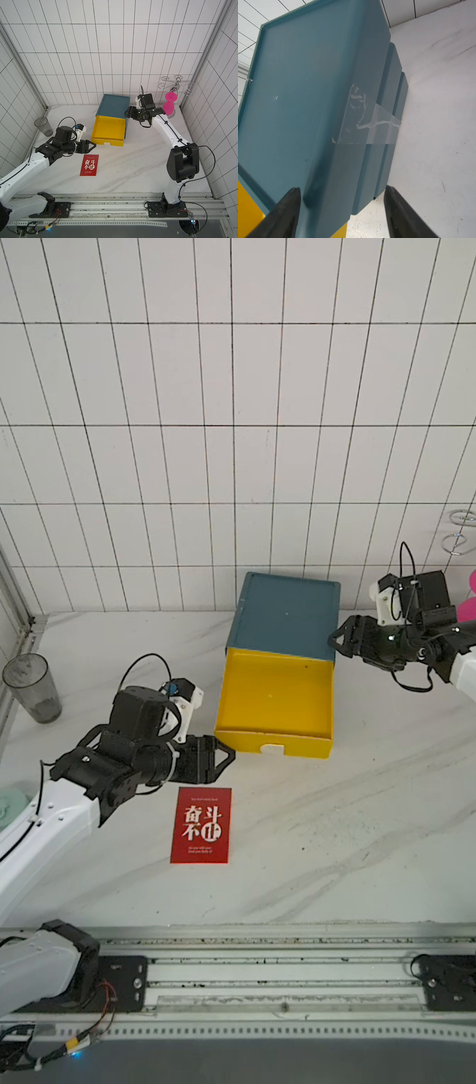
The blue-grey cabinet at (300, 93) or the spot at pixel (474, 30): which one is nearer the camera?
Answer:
The blue-grey cabinet at (300, 93) sits closer.
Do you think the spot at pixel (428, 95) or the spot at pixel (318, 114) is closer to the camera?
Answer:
That's the spot at pixel (318, 114).
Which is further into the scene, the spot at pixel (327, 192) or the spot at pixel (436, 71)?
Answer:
The spot at pixel (436, 71) lies farther out.
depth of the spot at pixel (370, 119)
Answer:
The camera is 5.8 inches from the spot at pixel (370, 119).
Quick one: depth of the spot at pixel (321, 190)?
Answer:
3.8 inches, roughly.
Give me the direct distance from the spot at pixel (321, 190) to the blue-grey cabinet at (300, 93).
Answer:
3.4 inches or so.
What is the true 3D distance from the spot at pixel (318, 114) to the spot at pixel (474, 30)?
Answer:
That's roughly 13.1 inches.
